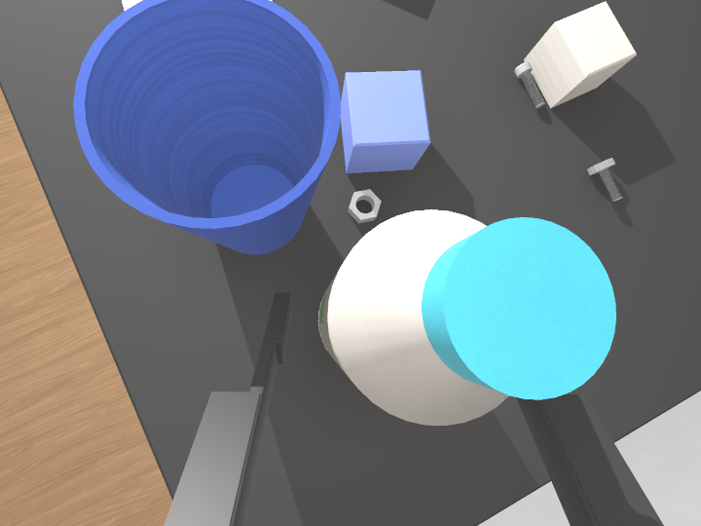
Along the gripper's axis, how far is the bolt at (606,176) ahead of the jaws? Roughly is fine.
Answer: About 10 cm along the axis.
To line the hand up with the bolt at (606,176), how far left or right, and how far up or down? Roughly is fine.
Answer: Shift 14 cm to the right and 2 cm up.
Going by the picture from the wrist, should the gripper shift up or shift down to point at the bolt at (530,83)?
Answer: Up, in the image.
Which way, up or down in the wrist camera picture, should the jaws move so they point straight at the cube at (384,121)?
Answer: Up from the camera's view.
would 20 cm of forward travel leave the gripper short of the block at (578,54)
Answer: No.
How far ahead of your fingertips is the bolt at (530,83), counting only the way the gripper faces? Roughly is fine.
Answer: It's 13 cm.
Along the gripper's axis, how far is the cube at (384,121) ahead of the jaws? Roughly is fine.
Answer: 7 cm ahead.
